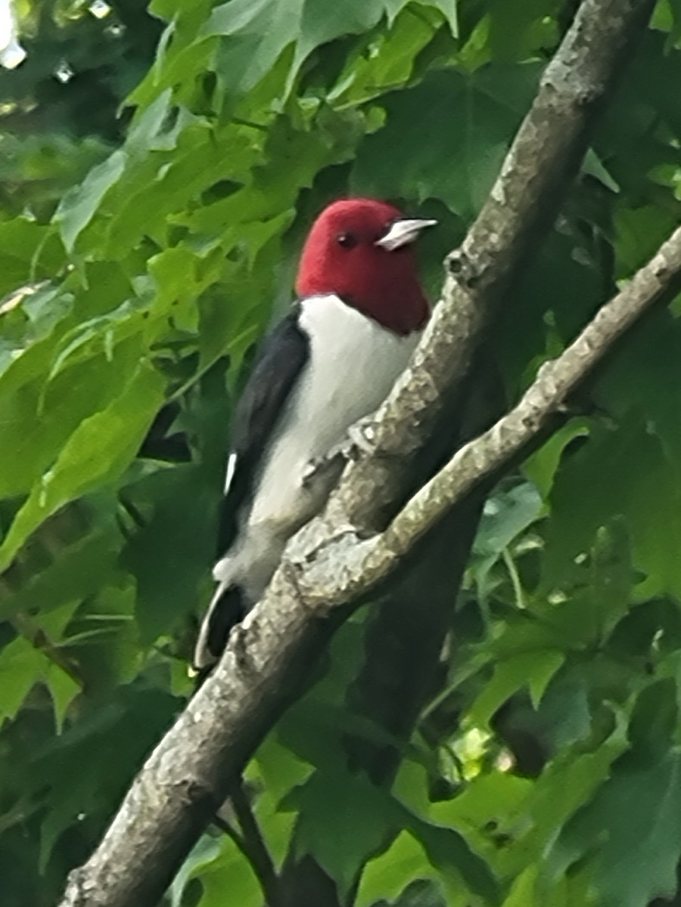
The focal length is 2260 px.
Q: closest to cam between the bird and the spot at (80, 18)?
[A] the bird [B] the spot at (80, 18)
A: [A]
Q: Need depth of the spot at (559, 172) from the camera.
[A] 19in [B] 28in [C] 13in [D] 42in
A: [B]
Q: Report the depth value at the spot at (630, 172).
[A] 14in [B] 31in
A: [B]
